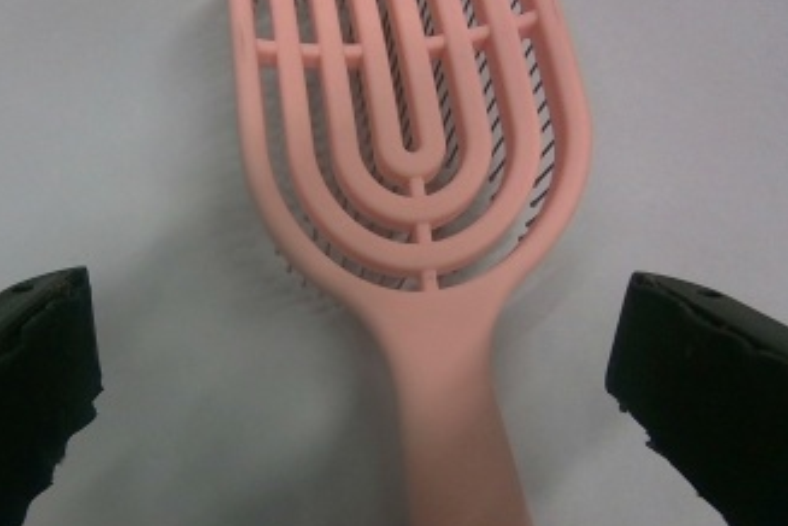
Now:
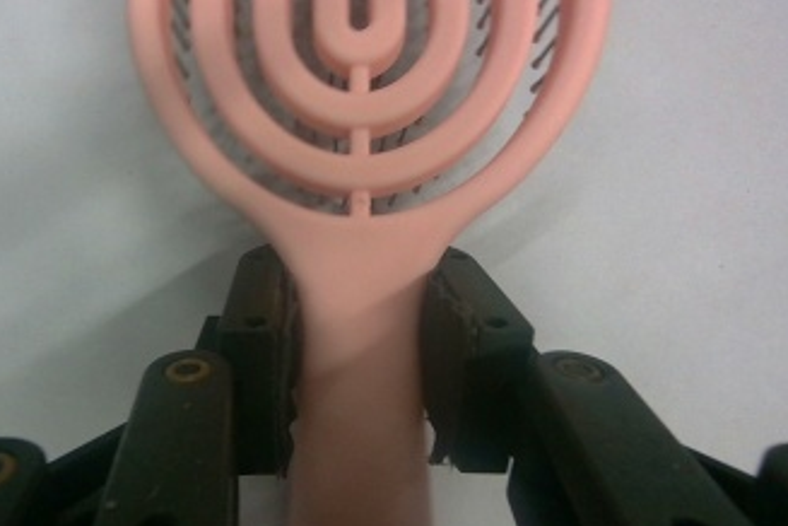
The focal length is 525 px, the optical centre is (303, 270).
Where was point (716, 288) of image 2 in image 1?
hidden
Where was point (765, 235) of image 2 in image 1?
[750, 276]
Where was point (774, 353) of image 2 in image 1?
hidden
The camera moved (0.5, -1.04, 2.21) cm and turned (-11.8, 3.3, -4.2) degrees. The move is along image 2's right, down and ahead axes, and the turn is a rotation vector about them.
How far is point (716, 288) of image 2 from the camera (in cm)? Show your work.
Same point in image 1: hidden, so can't triangulate
Estimated depth ≈ 11.2 cm
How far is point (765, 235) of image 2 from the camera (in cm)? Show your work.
Same point in image 1: (750, 276)
Lens distortion: small
Corrected for the turn = (750, 276) rotated by (11.8, -3.3, 4.2) degrees = (708, 200)
Disparity in x = 708 - 765 = -57 px
Pixels from centre = 708 - 303 = 405 px
Depth = (focal length × move right - pixels from centre × move ahead) / disparity = (525 × 0.5 - 405 × 2.21) / (-57) = (262.5 - 895.05) / (-57) = -632.55 / (-57) = 11.1 cm
